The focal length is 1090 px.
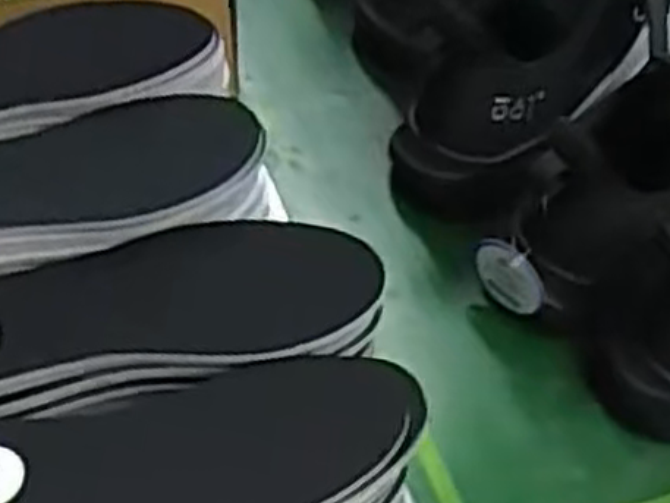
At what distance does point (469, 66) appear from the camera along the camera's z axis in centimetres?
58.0

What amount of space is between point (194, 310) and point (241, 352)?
30mm

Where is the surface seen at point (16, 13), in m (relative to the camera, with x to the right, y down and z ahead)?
(-0.159, -0.118, 0.567)

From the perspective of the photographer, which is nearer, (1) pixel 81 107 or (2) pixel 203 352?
(2) pixel 203 352

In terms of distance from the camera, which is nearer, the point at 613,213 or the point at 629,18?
the point at 613,213

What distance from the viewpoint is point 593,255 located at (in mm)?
567

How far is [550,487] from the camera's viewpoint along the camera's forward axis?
54.0 centimetres

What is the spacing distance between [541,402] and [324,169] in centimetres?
20.4

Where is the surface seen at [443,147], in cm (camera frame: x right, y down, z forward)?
(6.3, -6.1, 63.9)

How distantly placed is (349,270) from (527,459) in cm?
14.5

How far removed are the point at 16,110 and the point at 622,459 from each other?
34.4cm

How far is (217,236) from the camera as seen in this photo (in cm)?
51.5

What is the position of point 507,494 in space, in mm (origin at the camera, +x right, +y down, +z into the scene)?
(87, 122, 538)

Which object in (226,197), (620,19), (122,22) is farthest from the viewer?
(620,19)

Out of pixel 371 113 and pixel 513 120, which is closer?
pixel 513 120

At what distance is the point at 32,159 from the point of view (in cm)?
52.2

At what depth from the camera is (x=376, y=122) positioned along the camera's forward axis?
2.229ft

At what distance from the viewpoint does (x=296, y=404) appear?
493 millimetres

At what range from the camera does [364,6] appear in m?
0.72

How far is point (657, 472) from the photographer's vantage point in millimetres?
546

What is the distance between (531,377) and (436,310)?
0.07m

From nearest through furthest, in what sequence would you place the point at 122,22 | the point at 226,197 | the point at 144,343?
the point at 144,343 → the point at 226,197 → the point at 122,22

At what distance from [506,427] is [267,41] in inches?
13.26
